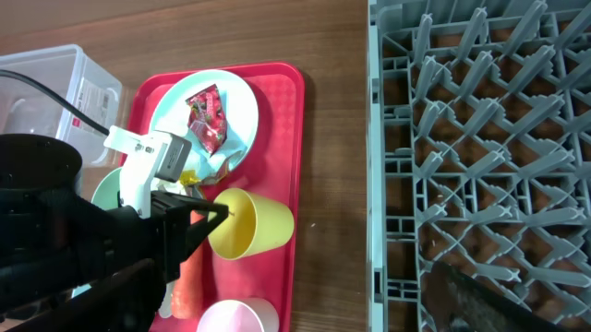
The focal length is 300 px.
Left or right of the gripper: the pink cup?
left

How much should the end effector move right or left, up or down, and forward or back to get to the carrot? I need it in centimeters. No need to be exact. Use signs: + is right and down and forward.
[-13, 23, 20]

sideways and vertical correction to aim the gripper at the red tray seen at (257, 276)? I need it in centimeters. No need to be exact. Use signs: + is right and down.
[-5, 22]

